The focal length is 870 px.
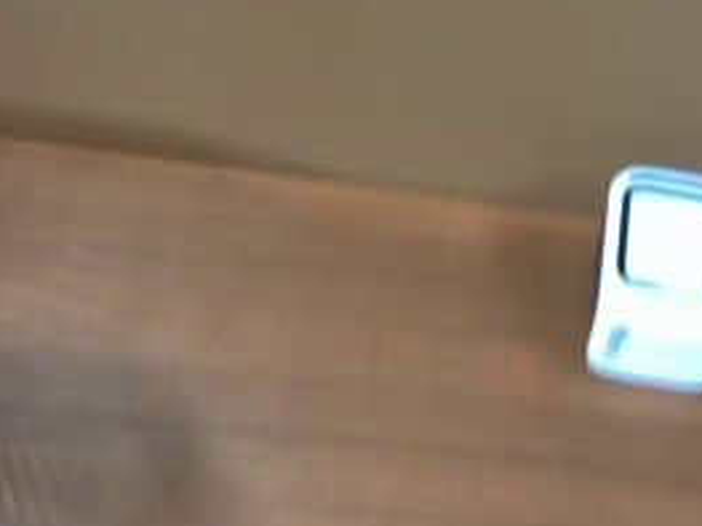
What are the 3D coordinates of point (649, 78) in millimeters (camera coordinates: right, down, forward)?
(209, -129, 586)

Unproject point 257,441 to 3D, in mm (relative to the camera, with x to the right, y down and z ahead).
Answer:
(-56, 109, 546)

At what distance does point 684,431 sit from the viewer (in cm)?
55.1

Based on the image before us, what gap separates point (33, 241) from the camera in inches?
26.02

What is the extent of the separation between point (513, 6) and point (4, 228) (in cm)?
40.8

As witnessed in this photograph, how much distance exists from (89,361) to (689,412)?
39.6cm

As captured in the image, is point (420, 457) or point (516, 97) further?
point (516, 97)

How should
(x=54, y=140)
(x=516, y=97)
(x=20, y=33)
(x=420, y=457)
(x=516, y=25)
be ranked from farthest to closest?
(x=54, y=140)
(x=20, y=33)
(x=516, y=97)
(x=516, y=25)
(x=420, y=457)

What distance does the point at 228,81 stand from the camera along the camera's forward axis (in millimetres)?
661

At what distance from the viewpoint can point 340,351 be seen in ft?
1.950

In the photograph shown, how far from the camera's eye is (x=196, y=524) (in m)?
0.509

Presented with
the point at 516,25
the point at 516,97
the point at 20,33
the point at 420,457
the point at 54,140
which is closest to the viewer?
the point at 420,457

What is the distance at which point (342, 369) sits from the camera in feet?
1.916

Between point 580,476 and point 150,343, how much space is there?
293mm

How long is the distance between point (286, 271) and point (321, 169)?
0.107m

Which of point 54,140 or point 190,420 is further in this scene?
point 54,140

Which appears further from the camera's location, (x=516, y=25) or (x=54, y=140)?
(x=54, y=140)

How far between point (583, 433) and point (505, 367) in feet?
0.222

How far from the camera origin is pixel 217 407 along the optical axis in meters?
0.563

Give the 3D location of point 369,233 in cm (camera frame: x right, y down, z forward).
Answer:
(1.5, -2.3, 67.1)

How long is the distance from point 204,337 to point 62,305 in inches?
4.08

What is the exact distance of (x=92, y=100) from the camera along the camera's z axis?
27.63 inches

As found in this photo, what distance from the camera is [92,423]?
0.555 metres
